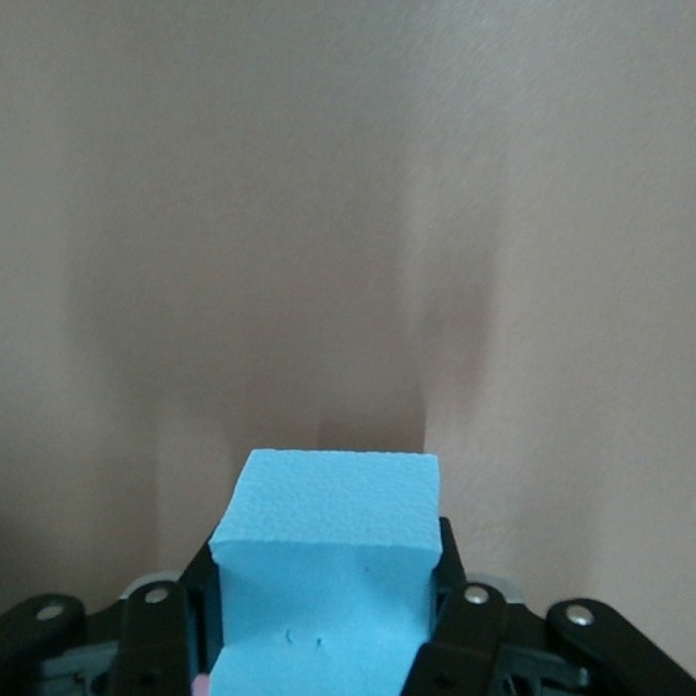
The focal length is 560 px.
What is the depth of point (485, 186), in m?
0.187
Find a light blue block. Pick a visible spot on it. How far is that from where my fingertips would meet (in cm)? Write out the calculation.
Where the fingertips would meet: pixel (333, 566), depth ≈ 16.4 cm
Light blue block: pixel (326, 540), depth ≈ 12.7 cm
Forward = object depth − fingertip depth = 12.7 − 16.4 = -3.7 cm
Right of the fingertips ≈ 0.1 cm
Down from the fingertips ≈ -2.0 cm
Total distance = √(forward² + right² + down²) = √((-3.7)² + 0.1² + (-2.0)²) = 4.2 cm
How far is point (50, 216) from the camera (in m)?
0.190
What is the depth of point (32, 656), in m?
0.096
